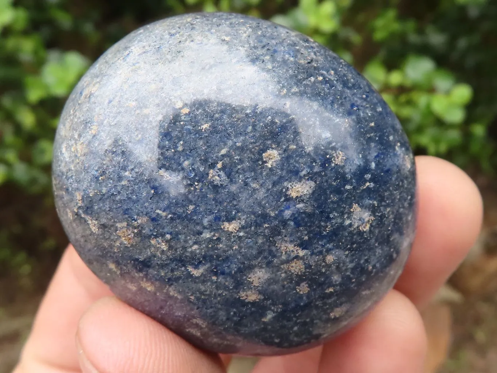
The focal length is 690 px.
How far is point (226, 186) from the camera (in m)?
0.10
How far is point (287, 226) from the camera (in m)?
0.10
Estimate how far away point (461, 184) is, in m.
0.13
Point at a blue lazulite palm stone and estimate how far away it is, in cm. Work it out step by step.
Pixel: (234, 182)
Endpoints: (75, 90), (396, 276)
Size in pixels = √((396 - 75)² + (276 - 90)²) = 371 px
Physical size ≈ 5.8 cm
Distance from the camera = focal length × physical size / size in pixels = 690 × 5.8 / 371 = 10.8 cm
